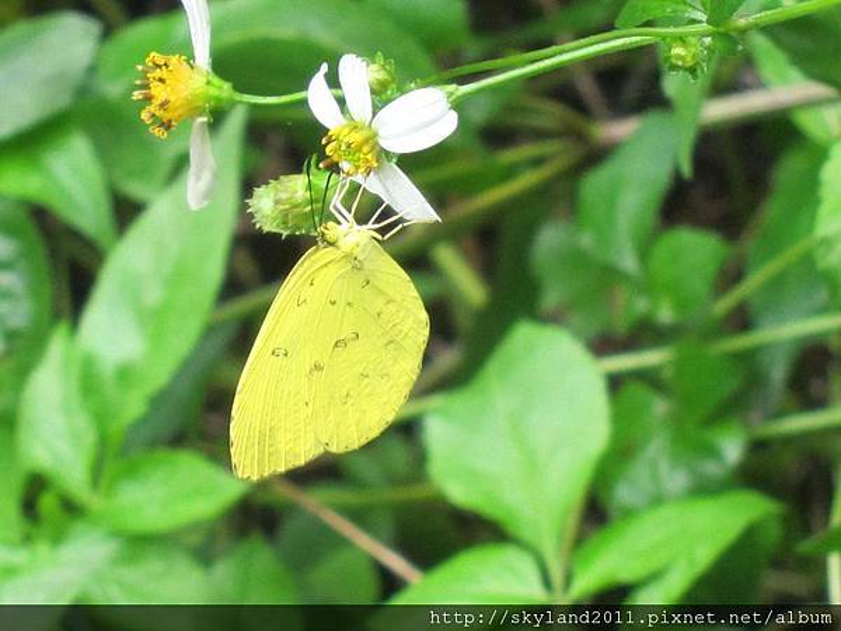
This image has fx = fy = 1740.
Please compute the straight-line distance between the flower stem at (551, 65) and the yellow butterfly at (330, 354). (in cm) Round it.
5 centimeters.
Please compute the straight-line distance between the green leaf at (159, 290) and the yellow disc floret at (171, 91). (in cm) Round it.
5 centimeters.
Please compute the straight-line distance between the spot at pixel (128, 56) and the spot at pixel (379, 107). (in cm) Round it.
9 centimeters.
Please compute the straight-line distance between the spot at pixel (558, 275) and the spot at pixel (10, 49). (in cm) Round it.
8 centimeters.
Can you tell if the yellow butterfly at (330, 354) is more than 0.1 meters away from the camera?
Yes.
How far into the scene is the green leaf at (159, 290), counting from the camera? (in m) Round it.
0.22 meters.
